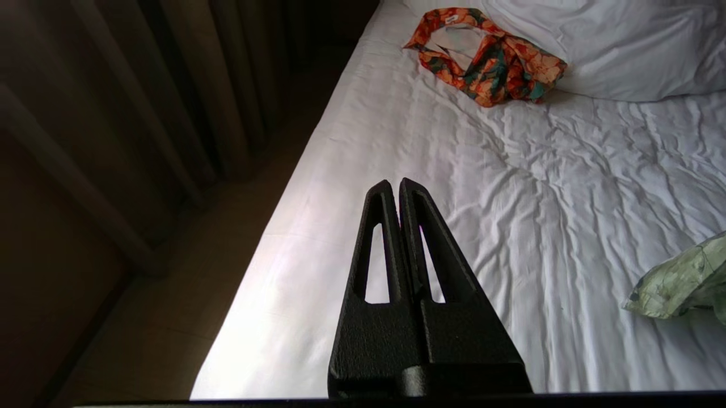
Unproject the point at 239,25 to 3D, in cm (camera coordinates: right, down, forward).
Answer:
(-38.5, -57.0, 112.8)

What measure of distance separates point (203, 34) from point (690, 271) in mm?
1113

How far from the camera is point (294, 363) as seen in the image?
1.874 feet

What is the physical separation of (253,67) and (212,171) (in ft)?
1.428

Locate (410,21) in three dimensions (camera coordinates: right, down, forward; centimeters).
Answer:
(16.1, -63.3, 122.4)

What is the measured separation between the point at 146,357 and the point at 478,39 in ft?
4.334

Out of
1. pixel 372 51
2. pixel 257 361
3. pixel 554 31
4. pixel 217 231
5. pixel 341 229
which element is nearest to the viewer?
pixel 257 361

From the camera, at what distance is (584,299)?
0.658 meters

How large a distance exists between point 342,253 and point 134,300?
854mm

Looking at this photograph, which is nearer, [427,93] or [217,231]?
[427,93]

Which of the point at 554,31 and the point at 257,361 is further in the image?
the point at 554,31

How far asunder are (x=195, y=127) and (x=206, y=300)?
55.4 centimetres

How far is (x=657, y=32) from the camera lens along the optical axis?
0.912 m

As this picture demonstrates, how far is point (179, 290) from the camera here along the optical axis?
3.902 feet

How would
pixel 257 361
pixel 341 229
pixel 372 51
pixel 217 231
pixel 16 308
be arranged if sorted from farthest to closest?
pixel 217 231 → pixel 372 51 → pixel 16 308 → pixel 341 229 → pixel 257 361

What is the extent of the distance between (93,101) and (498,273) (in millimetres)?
861

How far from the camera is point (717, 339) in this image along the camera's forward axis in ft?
2.018

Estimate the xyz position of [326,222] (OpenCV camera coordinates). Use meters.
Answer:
(-0.074, 0.029, 0.738)

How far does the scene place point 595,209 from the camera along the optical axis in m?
0.783

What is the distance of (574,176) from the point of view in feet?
2.766

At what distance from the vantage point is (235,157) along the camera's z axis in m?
1.323

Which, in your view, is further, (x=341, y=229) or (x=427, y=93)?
(x=427, y=93)

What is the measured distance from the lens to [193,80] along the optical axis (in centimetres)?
103.1
